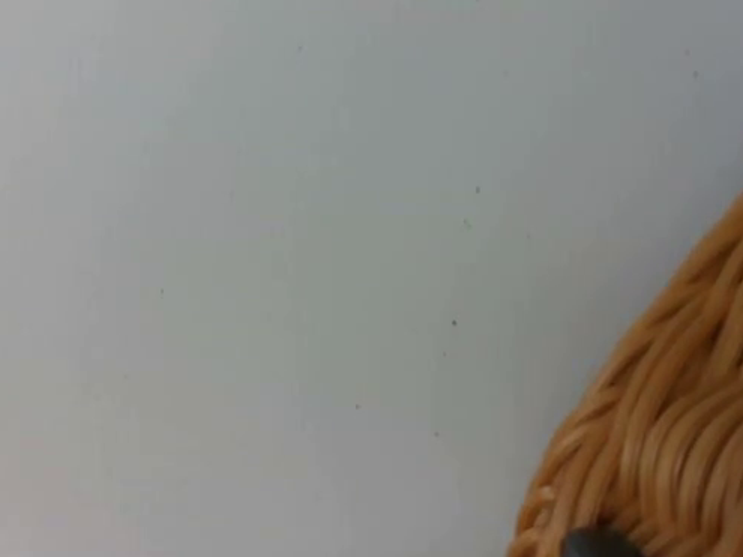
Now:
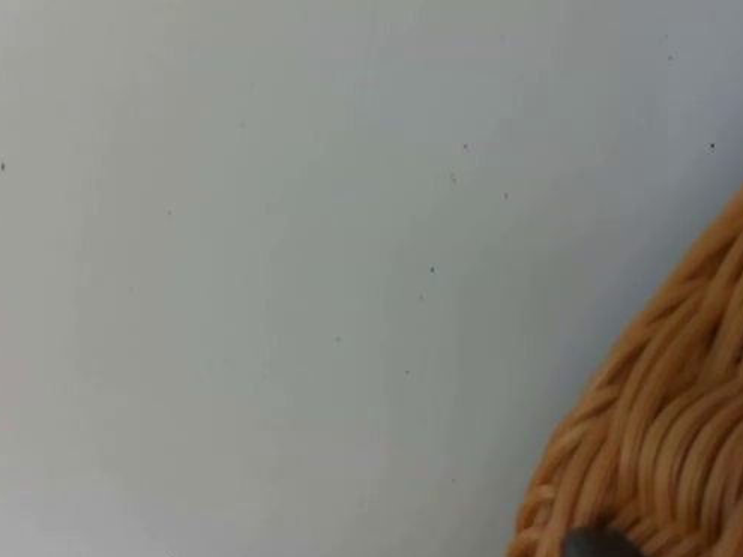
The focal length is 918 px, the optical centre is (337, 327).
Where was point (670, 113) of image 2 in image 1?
[707, 144]
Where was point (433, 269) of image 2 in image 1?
[464, 332]
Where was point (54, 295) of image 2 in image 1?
[57, 397]
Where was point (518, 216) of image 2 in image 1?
[552, 268]
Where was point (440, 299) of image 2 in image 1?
[475, 363]
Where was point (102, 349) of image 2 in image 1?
[112, 450]
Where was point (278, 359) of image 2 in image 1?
[303, 443]
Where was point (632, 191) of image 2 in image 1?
[676, 229]
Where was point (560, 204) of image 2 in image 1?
[597, 251]
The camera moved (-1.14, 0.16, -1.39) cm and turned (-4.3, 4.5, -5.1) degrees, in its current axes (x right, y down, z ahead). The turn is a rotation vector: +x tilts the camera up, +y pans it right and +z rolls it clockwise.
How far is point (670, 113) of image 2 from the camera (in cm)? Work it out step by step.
Same point in image 1: (707, 144)
Lens distortion: small
Corrected for the turn = (707, 144) rotated by (4.3, -4.5, 5.1) degrees = (648, 108)
Disparity in x = 648 − 670 = -22 px
Pixels from centre = 648 − 337 = 311 px
Depth = (focal length × move right − pixels from centre × move ahead) ÷ disparity = (918 × (-1.14) − 311 × (-1.39)) ÷ (-22) = (-1046.52 − (-432.29)) ÷ (-22) = -614.23 ÷ (-22) = 27.9 cm
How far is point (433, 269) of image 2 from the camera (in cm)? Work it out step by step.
Same point in image 1: (464, 332)
Lens distortion: small
Corrected for the turn = (464, 332) rotated by (4.3, -4.5, 5.1) degrees = (394, 271)
Disparity in x = 394 − 433 = -39 px
Pixels from centre = 394 − 337 = 57 px
Depth = (focal length × move right − pixels from centre × move ahead) ÷ disparity = (918 × (-1.14) − 57 × (-1.39)) ÷ (-39) = (-1046.52 − (-79.23)) ÷ (-39) = -967.29 ÷ (-39) = 24.8 cm
